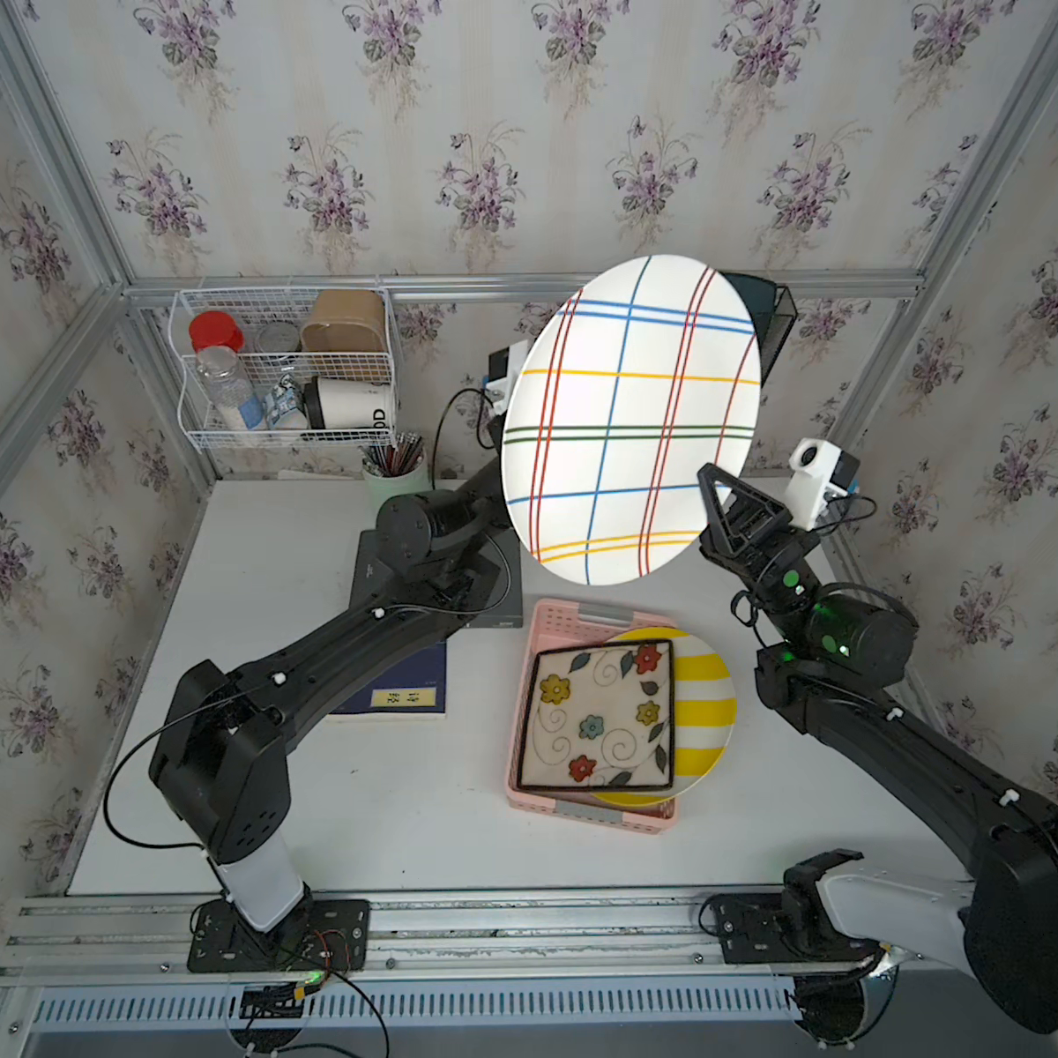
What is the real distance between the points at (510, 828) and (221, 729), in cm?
45.9
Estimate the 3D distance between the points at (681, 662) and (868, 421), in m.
0.617
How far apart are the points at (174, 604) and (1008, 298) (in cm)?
127.1
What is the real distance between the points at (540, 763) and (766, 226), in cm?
82.8
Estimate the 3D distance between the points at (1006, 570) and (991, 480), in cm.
12.4
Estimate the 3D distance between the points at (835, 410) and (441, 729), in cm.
89.0
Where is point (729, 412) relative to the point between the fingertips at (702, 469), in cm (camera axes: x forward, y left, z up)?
-1.9, -1.7, 4.6
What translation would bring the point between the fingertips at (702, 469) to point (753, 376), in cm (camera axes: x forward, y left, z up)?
-3.0, -3.2, 7.4
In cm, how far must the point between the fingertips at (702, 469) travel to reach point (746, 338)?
11.2
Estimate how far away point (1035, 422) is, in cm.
81.5
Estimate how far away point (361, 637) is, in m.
0.516
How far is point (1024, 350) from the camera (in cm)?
82.4
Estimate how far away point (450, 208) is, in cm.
91.1
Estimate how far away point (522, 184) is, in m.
0.893
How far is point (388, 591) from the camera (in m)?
0.559
